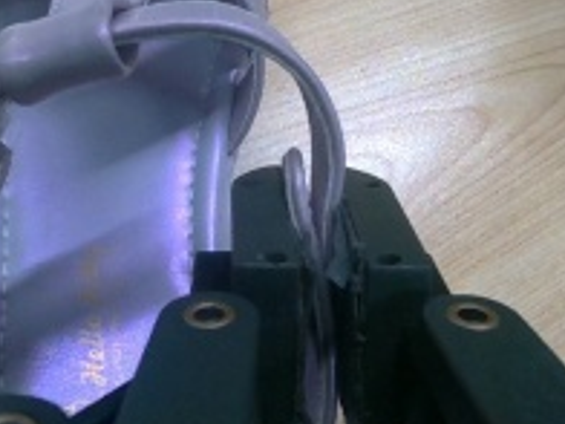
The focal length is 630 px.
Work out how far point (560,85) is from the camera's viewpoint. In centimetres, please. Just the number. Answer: 19.6
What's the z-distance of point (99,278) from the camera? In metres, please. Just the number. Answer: 0.114
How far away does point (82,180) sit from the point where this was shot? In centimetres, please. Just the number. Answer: 12.0
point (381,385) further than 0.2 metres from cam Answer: No
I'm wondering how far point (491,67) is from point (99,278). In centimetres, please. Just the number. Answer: 13.6
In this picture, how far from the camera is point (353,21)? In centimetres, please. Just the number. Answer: 18.7
